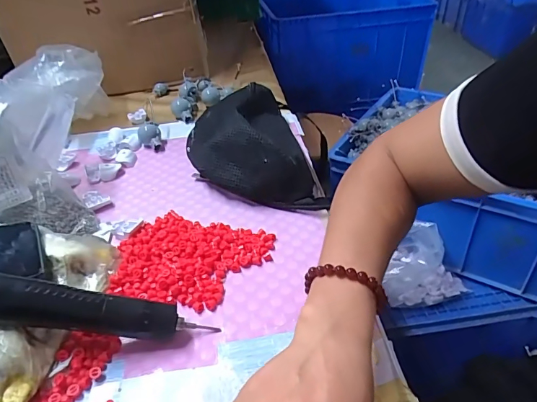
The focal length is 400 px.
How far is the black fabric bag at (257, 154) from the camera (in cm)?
55.6
